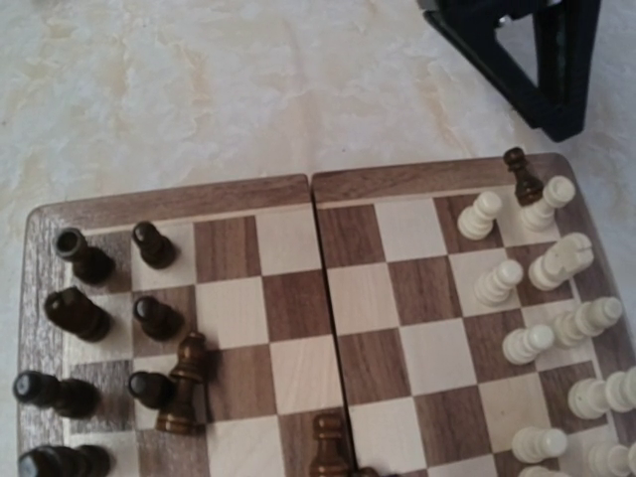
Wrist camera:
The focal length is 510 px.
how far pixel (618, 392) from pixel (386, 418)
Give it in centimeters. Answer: 9.4
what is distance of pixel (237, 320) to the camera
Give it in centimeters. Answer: 21.9
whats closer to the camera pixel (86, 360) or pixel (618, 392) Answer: pixel (618, 392)
